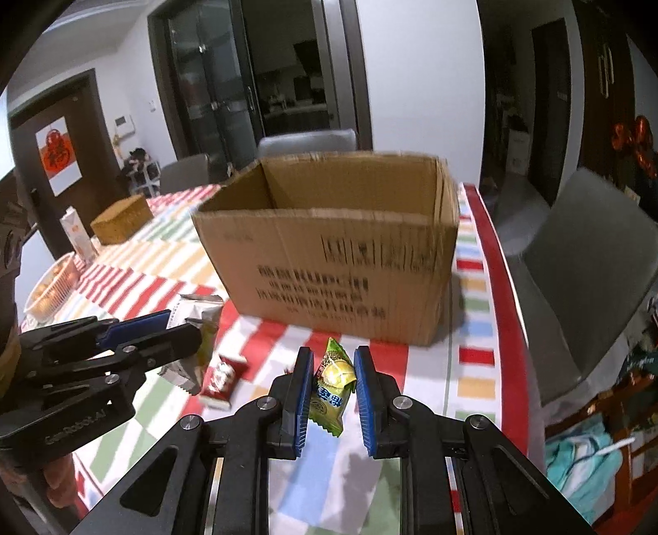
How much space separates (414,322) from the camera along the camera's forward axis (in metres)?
0.213

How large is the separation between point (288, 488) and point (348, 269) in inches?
7.43

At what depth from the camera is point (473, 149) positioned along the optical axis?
1065mm

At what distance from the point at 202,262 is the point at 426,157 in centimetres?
39.1

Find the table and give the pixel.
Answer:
(476, 264)

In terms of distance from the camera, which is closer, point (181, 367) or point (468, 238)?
point (181, 367)

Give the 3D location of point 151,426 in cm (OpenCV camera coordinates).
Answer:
(-20.0, 17.1, 19.3)

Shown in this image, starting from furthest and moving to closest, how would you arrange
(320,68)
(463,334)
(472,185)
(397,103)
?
(320,68), (397,103), (472,185), (463,334)

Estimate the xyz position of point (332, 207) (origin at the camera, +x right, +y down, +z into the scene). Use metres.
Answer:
(0.004, -0.077, 0.328)

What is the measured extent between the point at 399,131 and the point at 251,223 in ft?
4.075

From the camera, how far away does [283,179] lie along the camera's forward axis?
1.052ft

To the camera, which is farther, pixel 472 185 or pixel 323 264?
pixel 472 185

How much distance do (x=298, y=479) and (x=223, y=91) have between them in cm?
196.6

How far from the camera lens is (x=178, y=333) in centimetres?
12.0

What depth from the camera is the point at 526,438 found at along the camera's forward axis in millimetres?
138

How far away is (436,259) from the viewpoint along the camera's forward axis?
16.2 cm

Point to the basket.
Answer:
(51, 285)

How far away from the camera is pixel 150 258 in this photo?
0.479 metres

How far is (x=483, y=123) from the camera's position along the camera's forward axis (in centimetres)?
95.4
